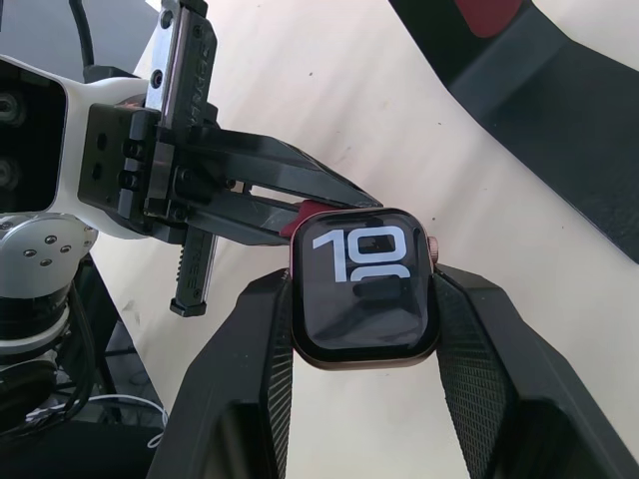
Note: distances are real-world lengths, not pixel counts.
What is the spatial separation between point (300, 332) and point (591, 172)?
142mm

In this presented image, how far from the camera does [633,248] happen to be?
0.140 m

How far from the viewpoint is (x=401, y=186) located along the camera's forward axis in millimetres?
216

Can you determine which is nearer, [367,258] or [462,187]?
[367,258]

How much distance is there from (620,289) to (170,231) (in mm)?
167

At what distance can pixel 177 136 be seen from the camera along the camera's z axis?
0.140m

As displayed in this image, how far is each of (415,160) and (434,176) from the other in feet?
0.055

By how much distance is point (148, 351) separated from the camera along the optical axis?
334 mm

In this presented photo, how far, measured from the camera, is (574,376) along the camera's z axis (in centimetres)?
6.1

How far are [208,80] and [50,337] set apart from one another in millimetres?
230

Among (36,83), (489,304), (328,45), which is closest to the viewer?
(489,304)

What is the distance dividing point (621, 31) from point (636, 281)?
113 mm

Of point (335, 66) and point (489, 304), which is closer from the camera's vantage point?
point (489, 304)

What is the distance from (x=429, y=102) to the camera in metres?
0.222

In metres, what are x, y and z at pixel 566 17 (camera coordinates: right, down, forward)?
(0.121, -0.107, 0.187)

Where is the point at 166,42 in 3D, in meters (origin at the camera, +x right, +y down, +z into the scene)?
(-0.053, -0.068, 0.135)

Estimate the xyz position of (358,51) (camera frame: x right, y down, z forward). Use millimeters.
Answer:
(29, -133, 278)

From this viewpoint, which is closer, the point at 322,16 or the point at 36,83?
the point at 36,83

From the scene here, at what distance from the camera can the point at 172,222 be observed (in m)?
0.147

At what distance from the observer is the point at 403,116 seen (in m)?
0.231

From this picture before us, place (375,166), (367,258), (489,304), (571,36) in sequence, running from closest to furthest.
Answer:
(489,304), (367,258), (571,36), (375,166)

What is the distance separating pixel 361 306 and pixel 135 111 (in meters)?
0.103

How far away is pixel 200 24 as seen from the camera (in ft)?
0.443
